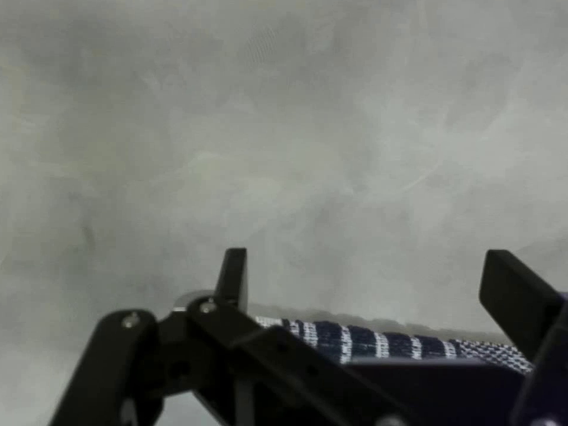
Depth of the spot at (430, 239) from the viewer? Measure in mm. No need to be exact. about 237 millimeters
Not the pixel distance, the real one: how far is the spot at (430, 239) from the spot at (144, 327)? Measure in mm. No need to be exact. about 176 millimeters
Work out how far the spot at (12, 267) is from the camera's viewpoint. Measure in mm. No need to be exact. about 224 millimeters
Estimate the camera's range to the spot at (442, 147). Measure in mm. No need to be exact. about 235 millimeters
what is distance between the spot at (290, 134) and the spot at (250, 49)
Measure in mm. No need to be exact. about 48 millimeters
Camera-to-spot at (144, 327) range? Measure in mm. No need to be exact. about 104 millimeters
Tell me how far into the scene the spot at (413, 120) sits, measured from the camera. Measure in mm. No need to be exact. about 234 millimeters
